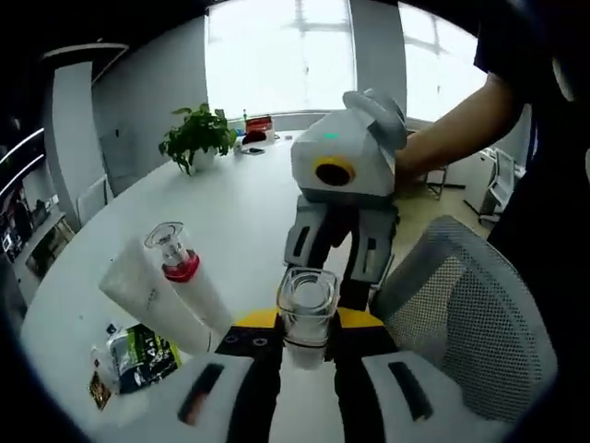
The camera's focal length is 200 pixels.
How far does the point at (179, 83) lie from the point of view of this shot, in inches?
66.1 inches

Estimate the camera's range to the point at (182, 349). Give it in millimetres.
143 millimetres

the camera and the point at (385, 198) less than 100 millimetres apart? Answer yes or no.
no

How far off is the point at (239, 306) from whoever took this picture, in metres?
0.268 metres

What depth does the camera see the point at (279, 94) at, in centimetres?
192.6 centimetres

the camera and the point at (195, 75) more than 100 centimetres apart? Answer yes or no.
yes

